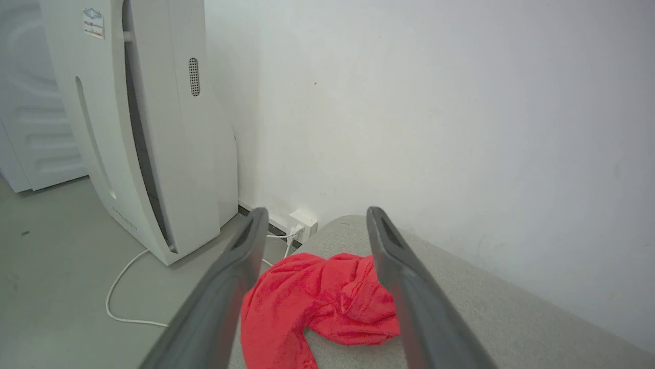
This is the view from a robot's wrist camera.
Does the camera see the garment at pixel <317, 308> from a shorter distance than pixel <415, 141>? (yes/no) Yes
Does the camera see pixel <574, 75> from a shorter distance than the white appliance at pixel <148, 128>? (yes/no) Yes
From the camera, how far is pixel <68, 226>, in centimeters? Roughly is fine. 84 centimeters
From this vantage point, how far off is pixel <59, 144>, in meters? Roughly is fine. 0.96 meters
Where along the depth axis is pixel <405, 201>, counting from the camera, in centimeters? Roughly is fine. 65 centimeters
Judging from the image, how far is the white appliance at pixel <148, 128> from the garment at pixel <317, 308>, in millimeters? 539 millimeters
